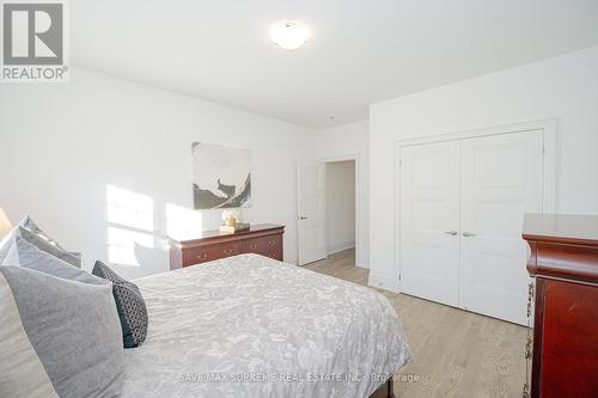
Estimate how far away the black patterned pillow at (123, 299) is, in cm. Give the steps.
Endpoints: (98, 260), (136, 347)
Physical size ≈ 42.9 cm
Apparent size = √((136 − 98)² + (347 − 260)²) = 95 px
Focal length ≈ 250 px
Distance from the camera = focal length × physical size ÷ apparent size = 250 × 42.9 ÷ 95 = 112.9 cm
